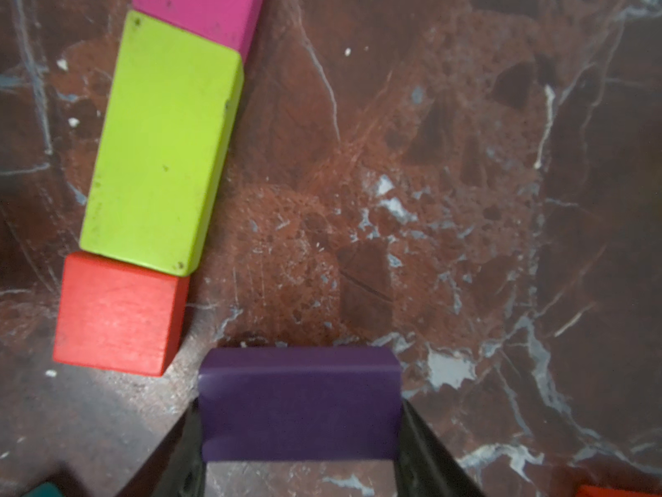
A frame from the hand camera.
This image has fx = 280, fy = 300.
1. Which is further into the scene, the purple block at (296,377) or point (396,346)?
Point (396,346)
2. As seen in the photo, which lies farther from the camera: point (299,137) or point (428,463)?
Point (299,137)
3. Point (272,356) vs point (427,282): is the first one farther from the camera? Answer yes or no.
No
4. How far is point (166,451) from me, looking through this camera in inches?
2.6 inches
